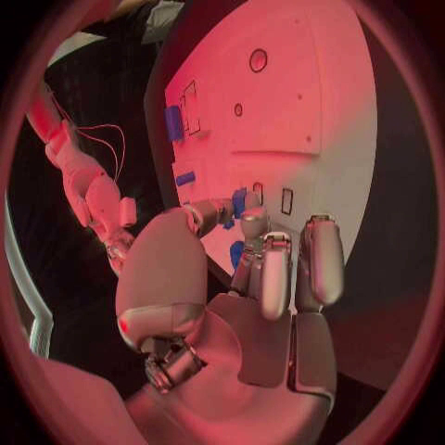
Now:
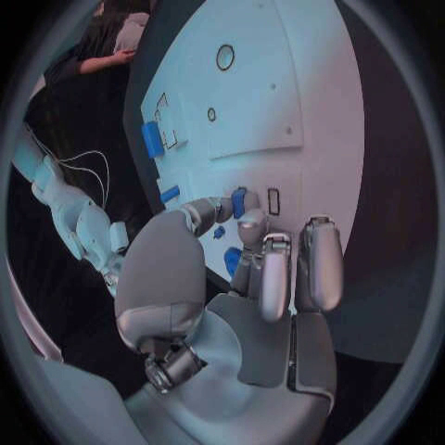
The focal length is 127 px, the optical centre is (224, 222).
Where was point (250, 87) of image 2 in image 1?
[278, 93]
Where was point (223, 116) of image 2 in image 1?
[250, 114]
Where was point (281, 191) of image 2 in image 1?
[295, 192]
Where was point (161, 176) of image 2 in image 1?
[178, 160]
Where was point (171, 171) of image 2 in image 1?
[188, 157]
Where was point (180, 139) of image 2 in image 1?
[203, 128]
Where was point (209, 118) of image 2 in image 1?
[235, 113]
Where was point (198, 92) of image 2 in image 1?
[228, 87]
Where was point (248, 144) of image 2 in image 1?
[270, 144]
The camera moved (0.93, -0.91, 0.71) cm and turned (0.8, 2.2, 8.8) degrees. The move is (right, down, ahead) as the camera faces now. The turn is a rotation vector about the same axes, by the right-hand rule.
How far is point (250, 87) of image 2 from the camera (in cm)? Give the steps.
Same point in image 1: (278, 93)
Lens distortion: too large to triangulate
Estimated depth ≈ 8.1 cm
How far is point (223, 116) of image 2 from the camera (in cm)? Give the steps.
Same point in image 1: (250, 114)
Lens distortion: too large to triangulate
Estimated depth ≈ 10.9 cm
